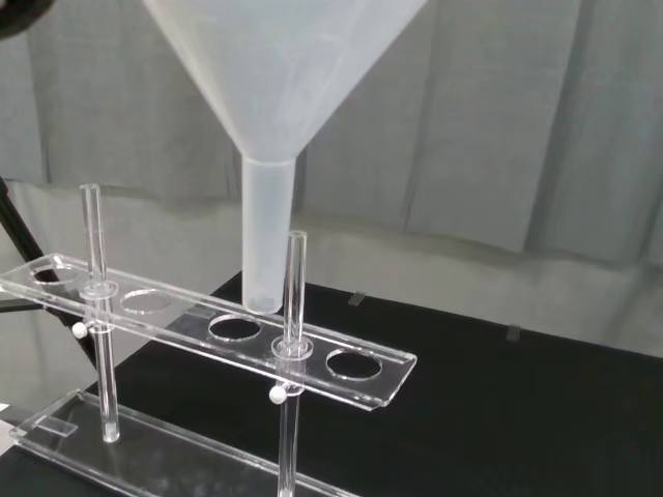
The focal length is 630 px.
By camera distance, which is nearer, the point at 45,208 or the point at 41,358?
the point at 45,208

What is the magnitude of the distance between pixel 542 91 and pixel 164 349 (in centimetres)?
69.8

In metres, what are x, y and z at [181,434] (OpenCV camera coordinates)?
(-0.162, 0.196, 0.675)

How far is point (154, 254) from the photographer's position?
151.2cm

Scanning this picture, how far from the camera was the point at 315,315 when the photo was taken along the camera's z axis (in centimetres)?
93.5

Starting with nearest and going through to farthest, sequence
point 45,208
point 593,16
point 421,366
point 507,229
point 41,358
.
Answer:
point 421,366 < point 593,16 < point 507,229 < point 45,208 < point 41,358

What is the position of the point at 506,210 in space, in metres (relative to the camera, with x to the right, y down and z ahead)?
(0.302, -0.069, 1.118)

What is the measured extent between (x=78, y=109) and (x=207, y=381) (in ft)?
2.779

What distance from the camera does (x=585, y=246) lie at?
1111mm

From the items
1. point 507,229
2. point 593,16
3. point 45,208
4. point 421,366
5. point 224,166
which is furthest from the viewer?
point 45,208

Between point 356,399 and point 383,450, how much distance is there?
233 mm

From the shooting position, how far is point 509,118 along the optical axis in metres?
1.048

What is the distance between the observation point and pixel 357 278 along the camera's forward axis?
135.9cm

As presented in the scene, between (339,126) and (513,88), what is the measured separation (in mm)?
306

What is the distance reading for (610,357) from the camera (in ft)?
2.889

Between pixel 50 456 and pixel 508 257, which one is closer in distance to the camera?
pixel 50 456

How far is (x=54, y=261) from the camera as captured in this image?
64.0cm

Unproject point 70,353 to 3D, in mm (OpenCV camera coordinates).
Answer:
(-702, 278, 1702)

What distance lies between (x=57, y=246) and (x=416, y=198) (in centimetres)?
91.8

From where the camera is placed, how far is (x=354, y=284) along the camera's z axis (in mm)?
1367

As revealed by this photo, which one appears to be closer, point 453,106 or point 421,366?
point 421,366

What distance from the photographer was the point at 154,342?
2.748 ft

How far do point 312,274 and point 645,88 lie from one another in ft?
2.398
